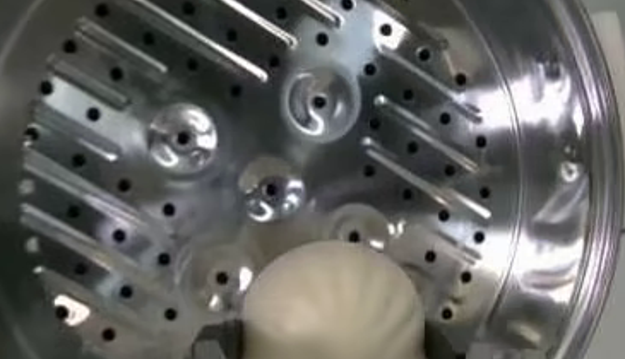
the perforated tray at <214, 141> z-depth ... 28.4 centimeters
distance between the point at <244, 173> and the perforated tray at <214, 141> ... 2.2 centimeters
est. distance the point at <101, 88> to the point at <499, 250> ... 22.7 centimeters
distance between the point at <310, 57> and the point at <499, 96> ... 10.7 centimeters
